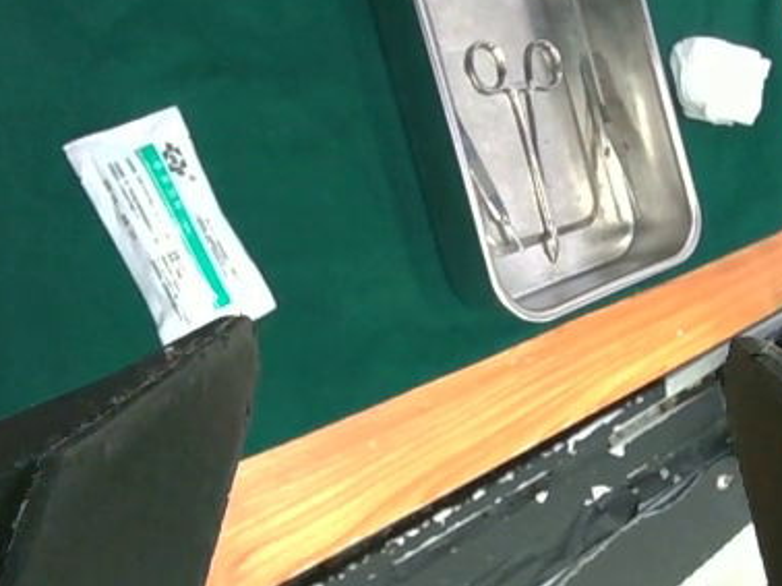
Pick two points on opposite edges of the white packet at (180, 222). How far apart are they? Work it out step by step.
Real size ≈ 4.3 cm
Edge pixels: (120, 253), (218, 203)
Size in pixels = √((218 - 120)² + (253 - 203)²) = 110 px
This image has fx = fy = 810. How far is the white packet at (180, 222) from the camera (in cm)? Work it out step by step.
Depth = focal length × real size / size in pixels = 810 × 4.3 / 110 = 31.7 cm
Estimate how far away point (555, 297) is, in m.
0.43
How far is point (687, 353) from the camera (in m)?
0.52
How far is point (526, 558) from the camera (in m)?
0.42
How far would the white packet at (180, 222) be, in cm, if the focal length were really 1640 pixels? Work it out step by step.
Depth = focal length × real size / size in pixels = 1640 × 4.3 / 110 = 64.1 cm
